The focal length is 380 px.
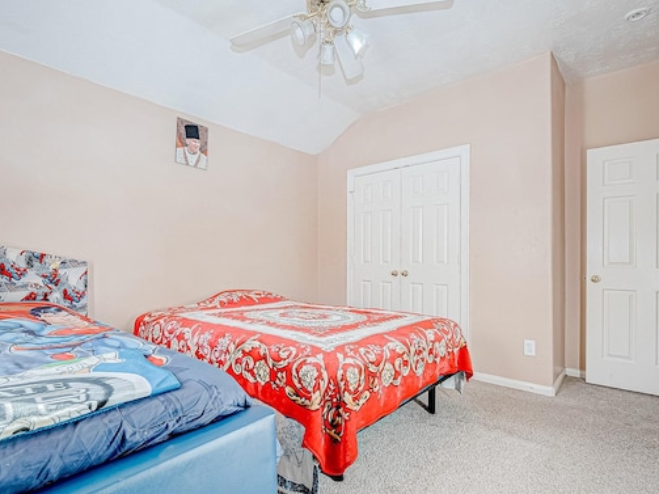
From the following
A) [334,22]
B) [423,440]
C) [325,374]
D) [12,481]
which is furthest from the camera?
[423,440]

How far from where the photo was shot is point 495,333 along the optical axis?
10.7 ft

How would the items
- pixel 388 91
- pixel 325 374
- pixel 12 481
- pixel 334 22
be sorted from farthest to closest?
1. pixel 388 91
2. pixel 334 22
3. pixel 325 374
4. pixel 12 481

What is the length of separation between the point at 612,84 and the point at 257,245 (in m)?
3.48

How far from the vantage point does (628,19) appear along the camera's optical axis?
101 inches

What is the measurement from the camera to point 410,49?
9.59 ft

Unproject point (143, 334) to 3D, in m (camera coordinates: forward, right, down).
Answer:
(2.64, -1.32, 0.62)

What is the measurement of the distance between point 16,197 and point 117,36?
1234mm

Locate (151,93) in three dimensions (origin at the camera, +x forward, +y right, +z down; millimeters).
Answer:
(2919, -1421, -1221)

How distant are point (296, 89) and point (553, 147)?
88.1 inches

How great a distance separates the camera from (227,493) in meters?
1.10

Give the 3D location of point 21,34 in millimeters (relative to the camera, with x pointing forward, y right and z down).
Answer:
(2199, -1886, -1299)

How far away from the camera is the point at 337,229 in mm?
4414

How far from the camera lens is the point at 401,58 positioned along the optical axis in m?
3.05

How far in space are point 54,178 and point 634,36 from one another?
4.18m

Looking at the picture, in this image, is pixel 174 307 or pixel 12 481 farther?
pixel 174 307

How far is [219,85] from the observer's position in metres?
3.12

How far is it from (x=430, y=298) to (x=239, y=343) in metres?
2.22

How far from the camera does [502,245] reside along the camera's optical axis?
3235 millimetres

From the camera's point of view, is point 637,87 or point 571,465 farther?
point 637,87

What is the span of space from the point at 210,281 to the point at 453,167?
2464 millimetres

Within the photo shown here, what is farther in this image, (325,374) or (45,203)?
(45,203)

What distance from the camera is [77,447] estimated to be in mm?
859
